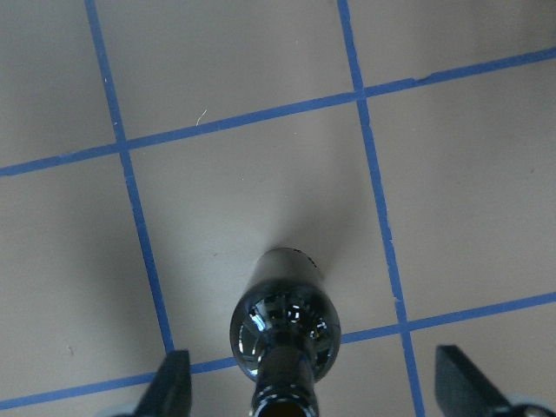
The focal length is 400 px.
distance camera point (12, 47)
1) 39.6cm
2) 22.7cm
1
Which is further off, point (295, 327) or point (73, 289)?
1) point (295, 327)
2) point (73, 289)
2
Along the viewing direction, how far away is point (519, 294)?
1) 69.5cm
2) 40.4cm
2
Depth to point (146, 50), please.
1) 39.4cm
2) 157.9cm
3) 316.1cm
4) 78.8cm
1
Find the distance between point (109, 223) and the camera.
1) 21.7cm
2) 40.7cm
2
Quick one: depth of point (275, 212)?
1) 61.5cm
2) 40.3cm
2
